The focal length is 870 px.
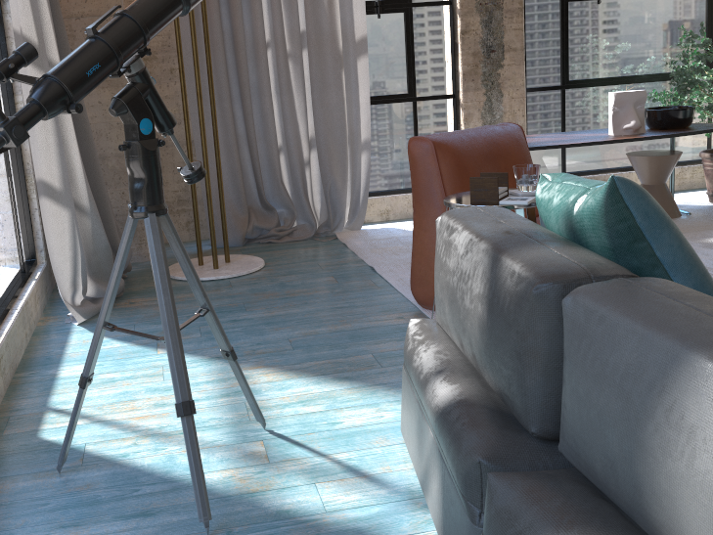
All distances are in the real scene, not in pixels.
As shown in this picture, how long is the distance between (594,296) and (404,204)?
4603mm

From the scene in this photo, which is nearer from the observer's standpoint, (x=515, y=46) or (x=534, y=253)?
(x=534, y=253)

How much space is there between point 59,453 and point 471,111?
163 inches

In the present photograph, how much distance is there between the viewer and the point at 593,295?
1466 mm

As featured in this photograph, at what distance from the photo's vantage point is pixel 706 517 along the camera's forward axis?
1.11 m

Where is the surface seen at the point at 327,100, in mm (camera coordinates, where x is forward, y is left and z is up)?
(5455, 186, 1056)

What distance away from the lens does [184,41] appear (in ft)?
17.4

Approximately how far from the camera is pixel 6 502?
2.30 metres

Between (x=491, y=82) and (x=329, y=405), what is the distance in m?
3.71

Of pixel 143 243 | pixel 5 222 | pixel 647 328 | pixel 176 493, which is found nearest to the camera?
pixel 647 328

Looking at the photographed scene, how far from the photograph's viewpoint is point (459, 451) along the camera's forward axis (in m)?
1.73

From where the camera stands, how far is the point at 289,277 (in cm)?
458

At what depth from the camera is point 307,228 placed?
5.57 meters

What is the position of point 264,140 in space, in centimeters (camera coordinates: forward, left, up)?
(548, 58, 81)

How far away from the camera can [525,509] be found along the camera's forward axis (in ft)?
4.70

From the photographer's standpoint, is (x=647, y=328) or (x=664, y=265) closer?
(x=647, y=328)

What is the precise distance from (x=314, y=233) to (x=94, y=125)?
4.94 ft

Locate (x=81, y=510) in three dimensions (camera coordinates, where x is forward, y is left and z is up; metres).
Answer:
(2.24, 0.72, -0.63)

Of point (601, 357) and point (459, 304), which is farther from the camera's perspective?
point (459, 304)

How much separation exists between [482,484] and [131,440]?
1374mm

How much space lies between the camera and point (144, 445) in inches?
103

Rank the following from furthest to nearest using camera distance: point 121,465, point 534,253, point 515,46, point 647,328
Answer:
point 515,46
point 121,465
point 534,253
point 647,328

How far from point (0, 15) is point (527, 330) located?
3.53 m
